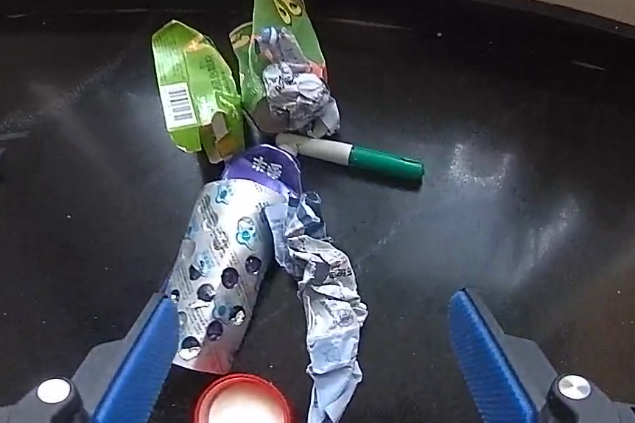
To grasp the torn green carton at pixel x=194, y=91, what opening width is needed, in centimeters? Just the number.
5.1
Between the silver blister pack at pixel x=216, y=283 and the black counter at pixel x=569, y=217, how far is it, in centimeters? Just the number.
22.0
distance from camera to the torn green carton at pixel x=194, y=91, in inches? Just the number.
11.2
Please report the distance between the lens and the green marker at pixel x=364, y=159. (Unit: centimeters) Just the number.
28.7
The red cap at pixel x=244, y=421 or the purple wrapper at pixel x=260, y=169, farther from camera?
purple wrapper
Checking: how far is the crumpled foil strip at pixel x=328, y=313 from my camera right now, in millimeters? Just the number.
232
